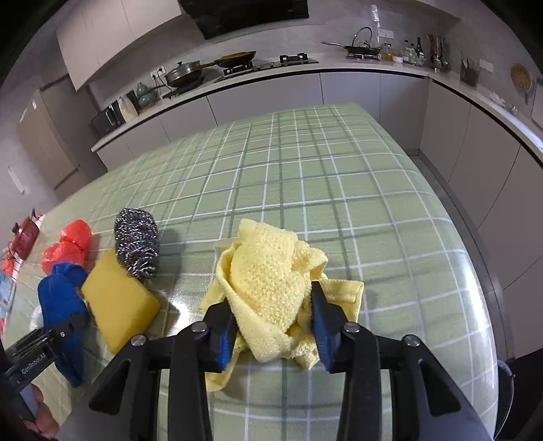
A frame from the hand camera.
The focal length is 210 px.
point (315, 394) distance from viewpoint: 9 cm
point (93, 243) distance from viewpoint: 23 cm
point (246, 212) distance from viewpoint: 19 cm
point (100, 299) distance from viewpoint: 13 cm
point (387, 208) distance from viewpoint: 16 cm
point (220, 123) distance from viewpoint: 130 cm
